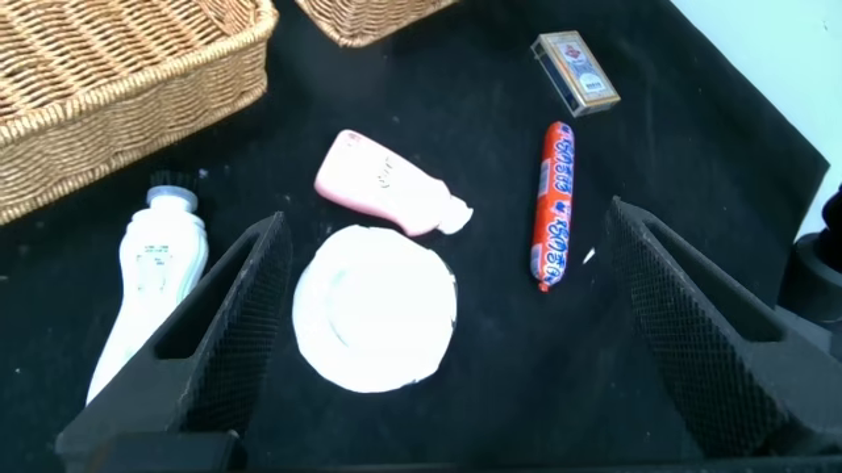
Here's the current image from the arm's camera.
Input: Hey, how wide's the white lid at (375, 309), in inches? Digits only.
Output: 3.9
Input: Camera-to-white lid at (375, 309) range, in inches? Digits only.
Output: 10.1
